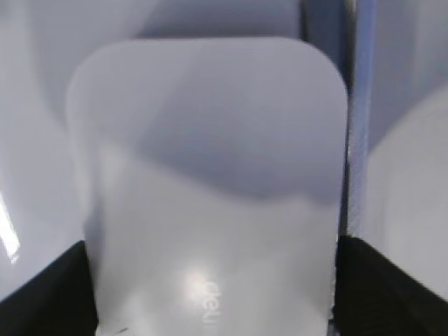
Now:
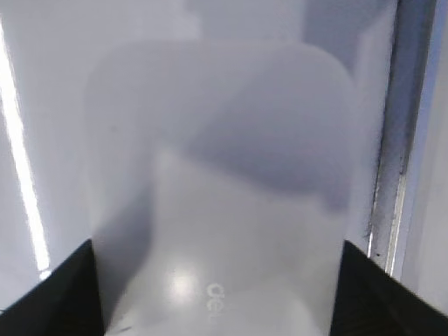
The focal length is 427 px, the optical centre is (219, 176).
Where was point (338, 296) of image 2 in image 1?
on the gripper
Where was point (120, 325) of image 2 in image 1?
moved
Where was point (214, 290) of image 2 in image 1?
moved
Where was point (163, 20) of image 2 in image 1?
out of view
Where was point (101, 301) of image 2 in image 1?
on the gripper
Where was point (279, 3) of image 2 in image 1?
out of view
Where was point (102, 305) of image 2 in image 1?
on the gripper
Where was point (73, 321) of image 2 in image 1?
on the gripper
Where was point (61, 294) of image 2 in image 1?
on the gripper
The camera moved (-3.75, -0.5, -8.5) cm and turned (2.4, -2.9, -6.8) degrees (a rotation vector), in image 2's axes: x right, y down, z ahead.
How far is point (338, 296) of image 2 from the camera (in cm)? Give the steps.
Match in image 1: it moves with the camera, so can't triangulate
Depth: about 10.9 cm
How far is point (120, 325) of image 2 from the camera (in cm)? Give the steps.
Match in image 1: it moved, so can't triangulate
Depth: about 11.4 cm
